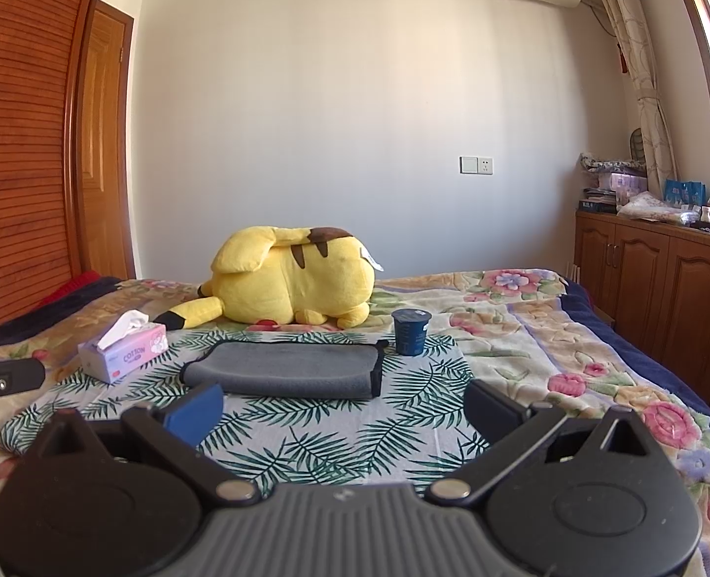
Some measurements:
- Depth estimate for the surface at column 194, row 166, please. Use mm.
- 1750mm
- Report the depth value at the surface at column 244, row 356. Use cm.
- 57.7cm
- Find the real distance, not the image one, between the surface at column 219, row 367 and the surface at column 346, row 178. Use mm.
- 1383mm
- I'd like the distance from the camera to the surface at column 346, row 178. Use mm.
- 1729mm
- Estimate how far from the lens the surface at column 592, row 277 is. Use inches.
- 60.3in
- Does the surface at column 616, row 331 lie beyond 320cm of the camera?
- nope
